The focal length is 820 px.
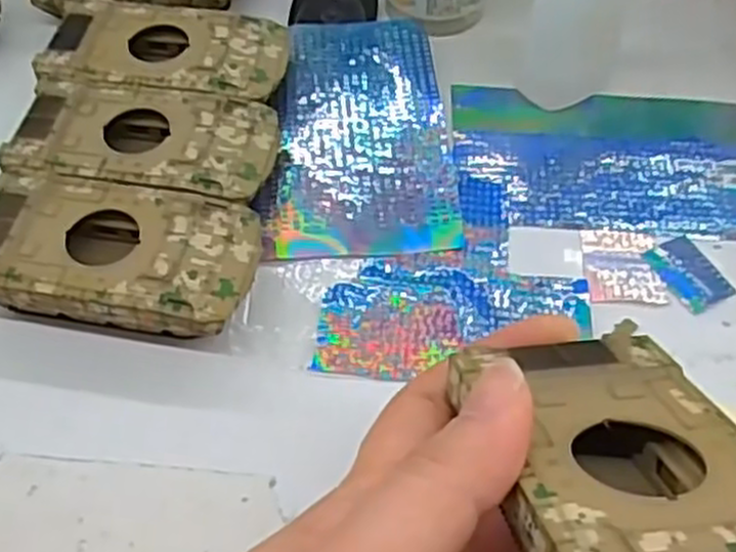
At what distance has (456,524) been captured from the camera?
0.14 meters

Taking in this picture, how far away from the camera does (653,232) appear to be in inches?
12.20

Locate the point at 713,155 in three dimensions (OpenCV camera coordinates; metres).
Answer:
(0.139, -0.048, 0.334)

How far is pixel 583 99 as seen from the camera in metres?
0.35

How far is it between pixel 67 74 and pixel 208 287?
0.12m

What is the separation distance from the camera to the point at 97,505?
246 mm

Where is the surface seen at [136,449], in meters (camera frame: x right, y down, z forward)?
(-0.073, 0.055, 0.257)

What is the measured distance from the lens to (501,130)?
0.34m

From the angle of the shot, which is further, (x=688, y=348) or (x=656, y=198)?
(x=656, y=198)

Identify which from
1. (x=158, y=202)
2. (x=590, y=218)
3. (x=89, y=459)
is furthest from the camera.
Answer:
(x=590, y=218)

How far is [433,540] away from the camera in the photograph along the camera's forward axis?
0.469 feet

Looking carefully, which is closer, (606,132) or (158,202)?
(158,202)

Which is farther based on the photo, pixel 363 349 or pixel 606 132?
pixel 606 132

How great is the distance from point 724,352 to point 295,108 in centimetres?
18.6

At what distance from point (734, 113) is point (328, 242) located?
0.18m

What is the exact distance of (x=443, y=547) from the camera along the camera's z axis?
0.471 ft

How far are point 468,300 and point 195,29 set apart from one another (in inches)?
6.37

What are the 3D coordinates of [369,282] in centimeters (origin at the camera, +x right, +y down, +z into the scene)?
(0.0, 0.2, 29.5)

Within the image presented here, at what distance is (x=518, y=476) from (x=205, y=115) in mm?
206

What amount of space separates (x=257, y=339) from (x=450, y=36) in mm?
181

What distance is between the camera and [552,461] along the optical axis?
159mm

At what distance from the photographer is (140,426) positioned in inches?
10.31

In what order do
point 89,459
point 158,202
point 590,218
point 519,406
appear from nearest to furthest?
point 519,406 → point 89,459 → point 158,202 → point 590,218
